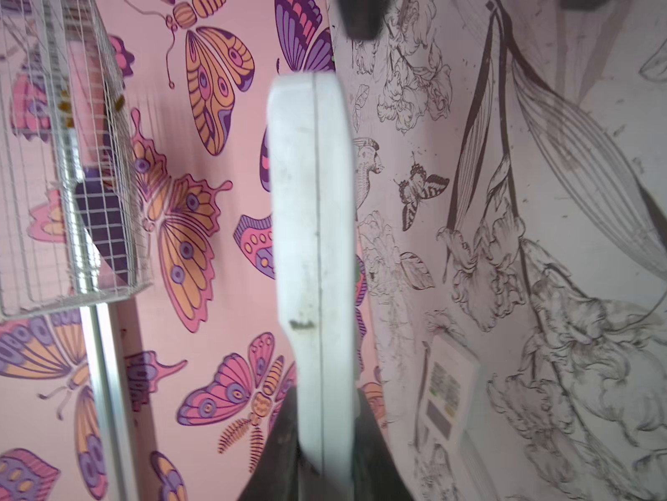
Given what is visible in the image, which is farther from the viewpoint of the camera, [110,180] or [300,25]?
[300,25]

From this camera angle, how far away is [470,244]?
0.960 ft

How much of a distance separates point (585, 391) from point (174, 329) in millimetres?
471

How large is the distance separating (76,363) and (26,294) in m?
0.104

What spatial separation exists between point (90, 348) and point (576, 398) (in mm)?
507

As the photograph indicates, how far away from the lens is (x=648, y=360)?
0.611 ft

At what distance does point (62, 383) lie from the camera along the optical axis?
36.3cm

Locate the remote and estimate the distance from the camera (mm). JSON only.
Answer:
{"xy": [312, 242], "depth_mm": 59}

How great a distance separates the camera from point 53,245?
1.191 ft

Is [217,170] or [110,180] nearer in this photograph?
[110,180]

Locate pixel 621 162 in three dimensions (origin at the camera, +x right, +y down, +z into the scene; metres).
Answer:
(0.181, -0.052, 0.182)

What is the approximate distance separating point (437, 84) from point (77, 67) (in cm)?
34.6

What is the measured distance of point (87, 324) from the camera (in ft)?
1.130

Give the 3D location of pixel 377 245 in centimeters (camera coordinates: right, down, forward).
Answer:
(6.8, -0.9, 45.3)

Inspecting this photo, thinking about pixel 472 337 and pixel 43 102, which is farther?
pixel 43 102

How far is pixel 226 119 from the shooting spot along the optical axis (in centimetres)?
45.4

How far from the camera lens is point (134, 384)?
15.53 inches

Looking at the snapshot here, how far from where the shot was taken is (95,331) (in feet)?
1.146
